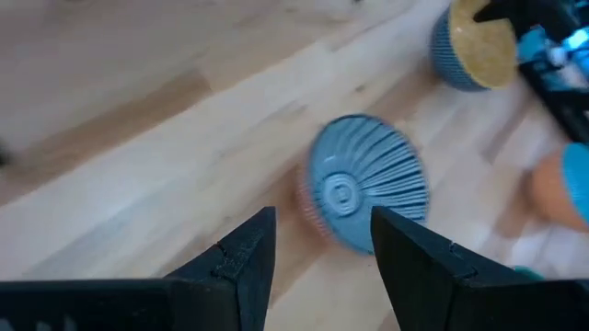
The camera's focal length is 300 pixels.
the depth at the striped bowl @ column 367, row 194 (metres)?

0.301 m

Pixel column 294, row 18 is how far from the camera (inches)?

13.7 in

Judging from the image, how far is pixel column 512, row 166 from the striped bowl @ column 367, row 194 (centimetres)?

27.6 cm

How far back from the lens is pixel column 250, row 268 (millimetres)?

69 mm

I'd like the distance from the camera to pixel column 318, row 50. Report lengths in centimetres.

35.0 cm

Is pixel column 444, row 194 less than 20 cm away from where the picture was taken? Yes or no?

No

